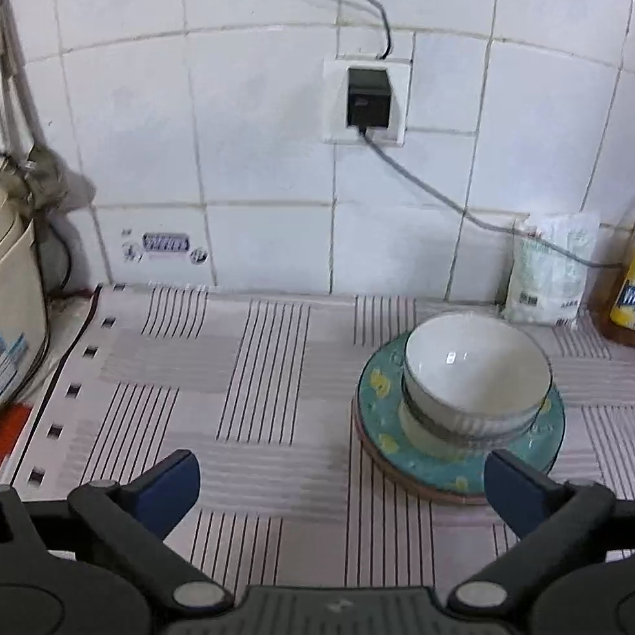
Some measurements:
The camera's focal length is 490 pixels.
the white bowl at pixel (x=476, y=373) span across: 121 mm
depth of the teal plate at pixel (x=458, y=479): 399 mm
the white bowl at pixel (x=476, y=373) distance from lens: 395 mm
